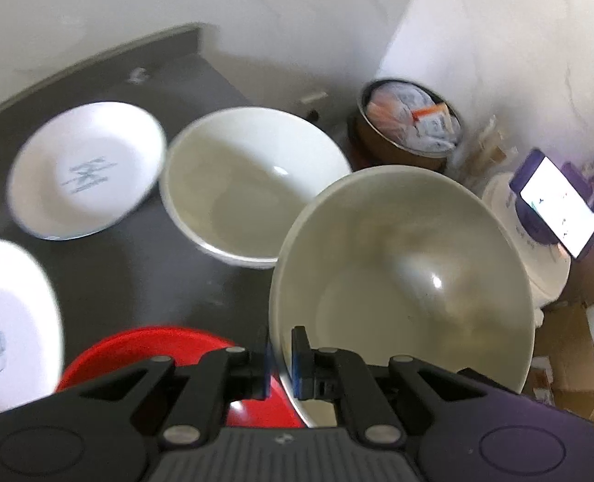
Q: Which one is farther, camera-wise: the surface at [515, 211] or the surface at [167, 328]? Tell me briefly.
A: That's the surface at [515, 211].
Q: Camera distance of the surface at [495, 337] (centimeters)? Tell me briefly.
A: Maybe 17.5cm.
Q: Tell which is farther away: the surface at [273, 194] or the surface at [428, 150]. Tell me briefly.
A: The farther one is the surface at [428, 150].
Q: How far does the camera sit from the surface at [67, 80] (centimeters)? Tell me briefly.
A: Roughly 32.0cm.
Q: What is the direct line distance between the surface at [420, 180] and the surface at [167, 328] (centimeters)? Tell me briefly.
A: About 17.2cm apart.
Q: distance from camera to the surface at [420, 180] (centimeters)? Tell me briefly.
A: Somewhere near 17.8cm.
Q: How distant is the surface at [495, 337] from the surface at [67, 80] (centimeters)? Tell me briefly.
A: I'd say 50.1cm.
